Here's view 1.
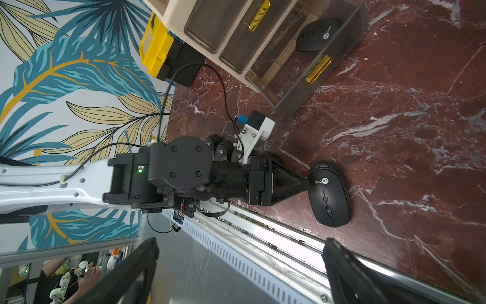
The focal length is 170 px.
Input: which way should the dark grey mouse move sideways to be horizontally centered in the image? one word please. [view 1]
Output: left
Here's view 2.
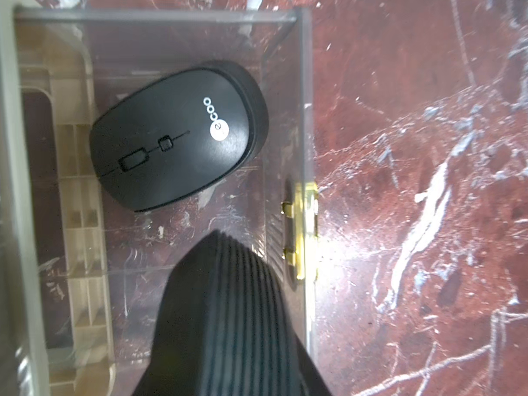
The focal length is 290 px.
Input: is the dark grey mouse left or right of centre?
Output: left
